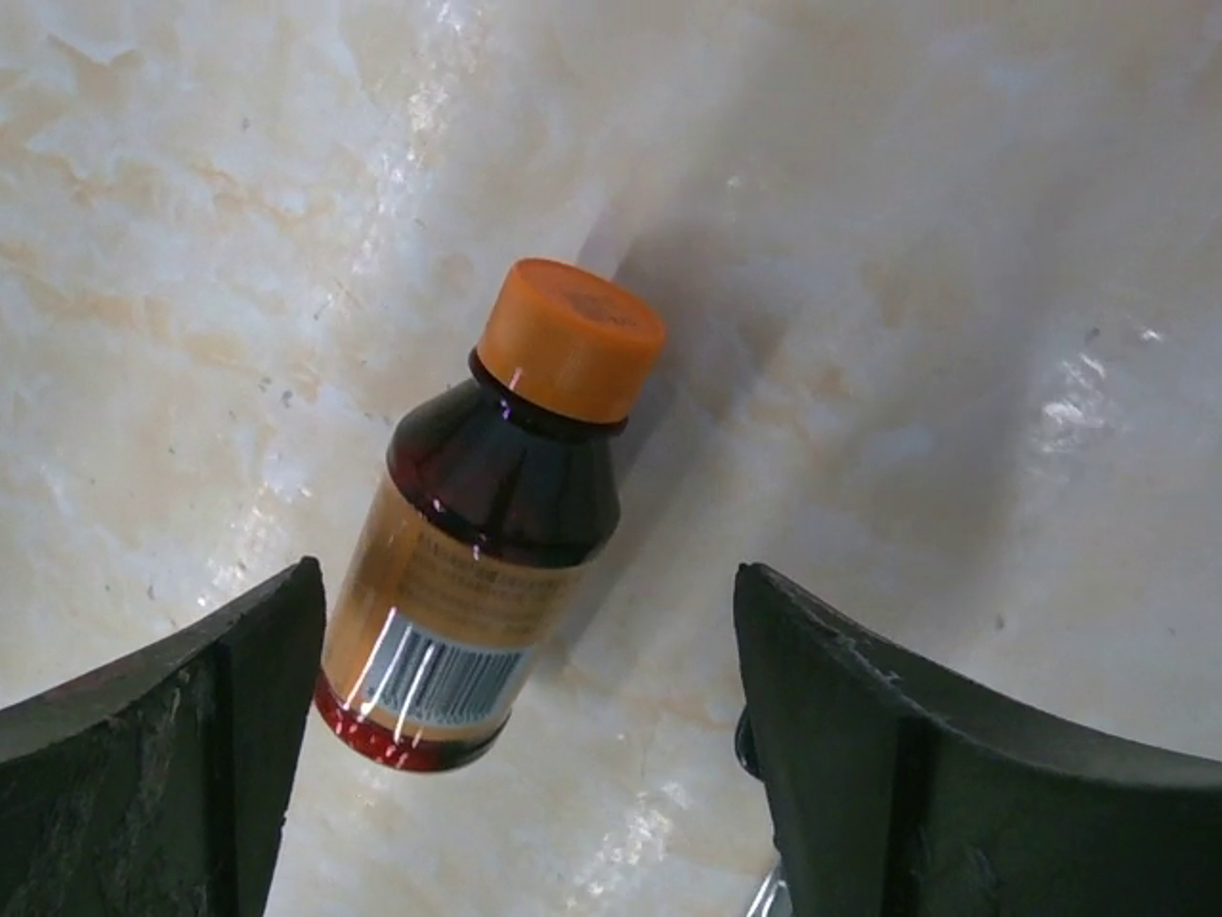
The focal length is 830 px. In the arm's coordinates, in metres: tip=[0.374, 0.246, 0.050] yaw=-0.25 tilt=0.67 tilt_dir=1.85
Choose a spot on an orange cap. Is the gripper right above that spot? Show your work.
Orange cap: at (569, 344)
Where the gripper would land: (528, 578)
Offset right in the image ≈ 0.008 m
Offset up in the image ≈ 0.043 m
Image right, in the arm's axes = (cos(yaw), sin(yaw)) = (cos(-0.25), sin(-0.25)) = (0.969, -0.247)
Image up, in the arm's axes = (-sin(yaw), cos(yaw)) = (0.247, 0.969)
Move = offset right × image right + offset up × image up = 0.008 × (0.969, -0.247) + 0.043 × (0.247, 0.969) = (0.018, 0.040) m
New position = tip + move = (0.374, 0.246) + (0.018, 0.040) = (0.392, 0.286) m
Distance to move = √(0.018² + 0.040²) = 0.044 m
Lined up (within 0.02 m)? 0.044 ≥ 0.02, so no
